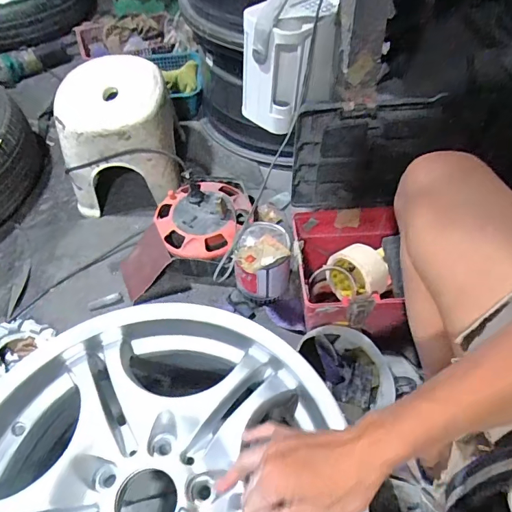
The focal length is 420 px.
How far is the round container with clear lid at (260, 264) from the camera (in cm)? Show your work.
Edges: (262, 221), (262, 303)
Real span ≈ 15.1 cm
Span in the image = 303 - 221 = 82 px
Distance = focal length · real span / span in the image = 420 · 15.1 / 82 = 77.3 cm
